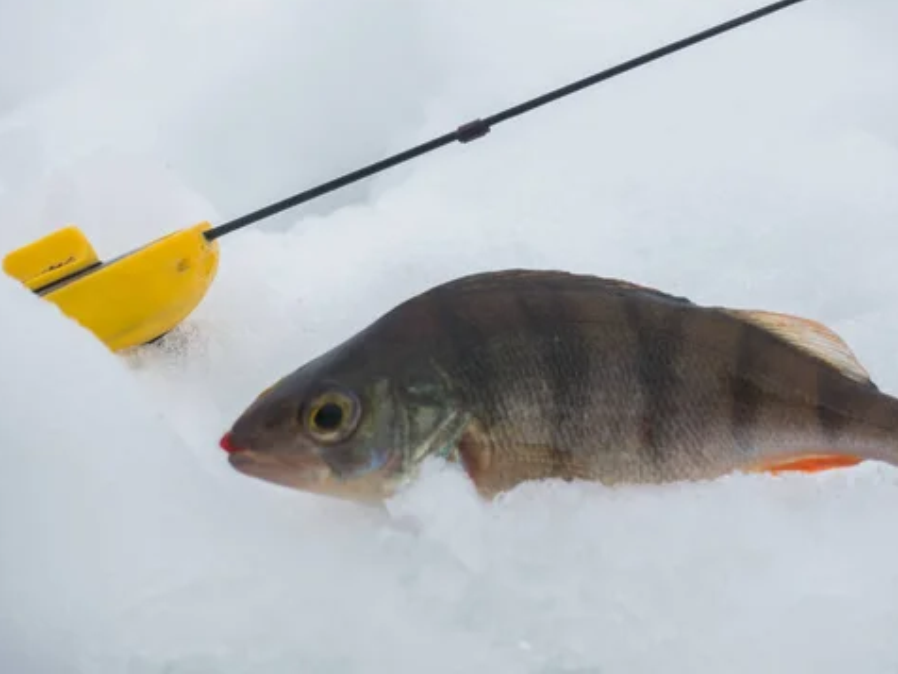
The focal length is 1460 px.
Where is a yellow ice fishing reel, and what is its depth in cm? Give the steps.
Pixel: (119, 282)
Endpoints: (2, 269), (210, 284)
Apparent span = sqrt((210 - 2)^2 + (284 - 269)^2) = 209 px
Physical span: about 5.5 cm
Distance from the camera = focal length * physical span / apparent span = 1460 * 5.5 / 209 = 38.4 cm
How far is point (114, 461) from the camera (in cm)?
33.6
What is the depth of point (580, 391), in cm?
34.2
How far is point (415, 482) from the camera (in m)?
0.339
